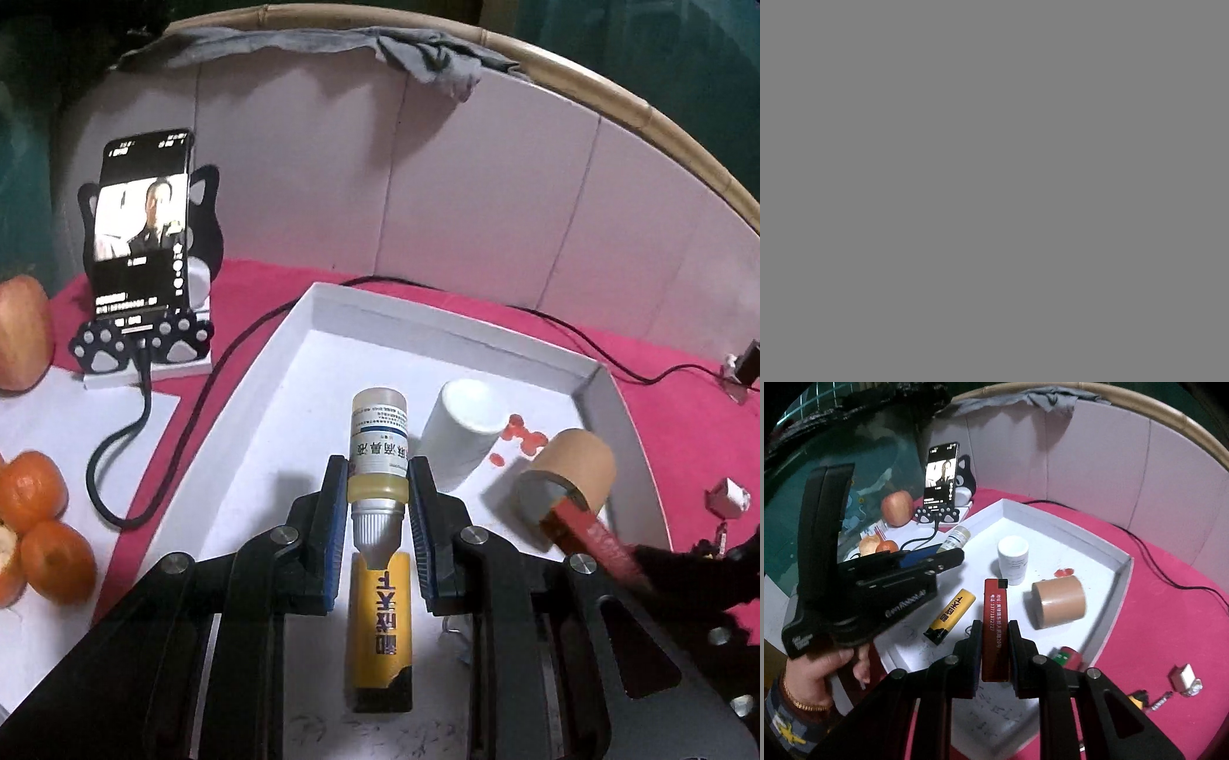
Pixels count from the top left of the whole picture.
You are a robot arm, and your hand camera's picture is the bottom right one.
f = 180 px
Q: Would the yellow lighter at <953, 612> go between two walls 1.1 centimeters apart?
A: no
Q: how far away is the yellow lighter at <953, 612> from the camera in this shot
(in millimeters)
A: approximately 206 millimeters
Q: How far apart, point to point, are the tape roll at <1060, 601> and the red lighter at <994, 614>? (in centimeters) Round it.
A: approximately 8 centimeters
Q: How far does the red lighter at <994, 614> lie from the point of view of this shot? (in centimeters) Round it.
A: approximately 12 centimeters
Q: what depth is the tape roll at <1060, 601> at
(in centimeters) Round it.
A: approximately 16 centimeters
